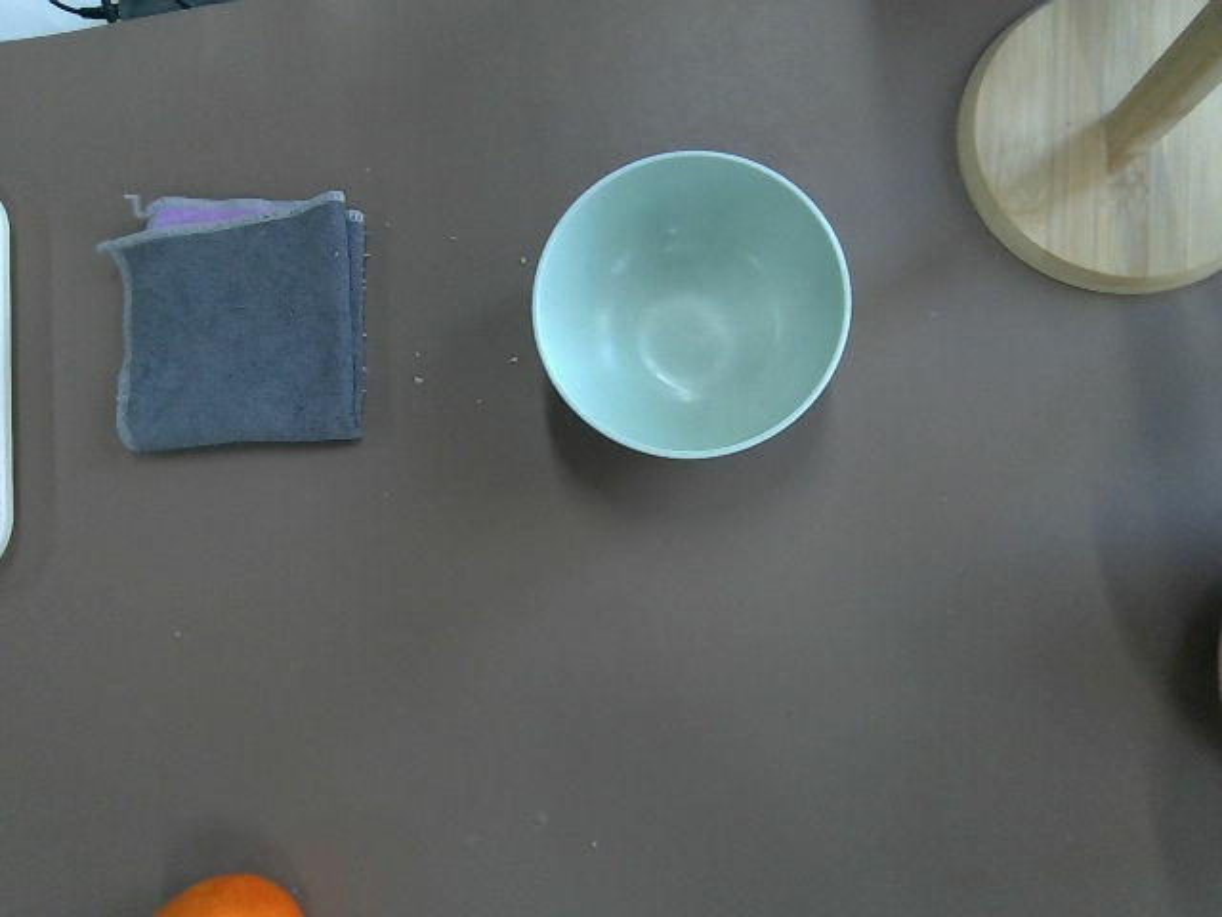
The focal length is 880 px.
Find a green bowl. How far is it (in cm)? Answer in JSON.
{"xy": [694, 297], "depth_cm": 42.1}
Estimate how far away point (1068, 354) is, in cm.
40.8
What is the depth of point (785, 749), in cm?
40.2
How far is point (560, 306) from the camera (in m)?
0.39
